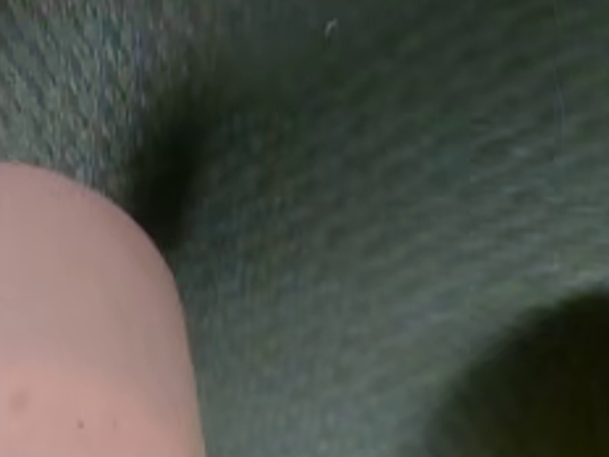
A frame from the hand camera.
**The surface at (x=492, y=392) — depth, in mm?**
155

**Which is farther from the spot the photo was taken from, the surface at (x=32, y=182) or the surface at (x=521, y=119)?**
surface at (x=521, y=119)

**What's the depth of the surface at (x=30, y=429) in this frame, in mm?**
70

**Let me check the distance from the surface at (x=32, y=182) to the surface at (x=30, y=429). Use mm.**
53

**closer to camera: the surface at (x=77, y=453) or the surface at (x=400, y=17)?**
surface at (x=77, y=453)

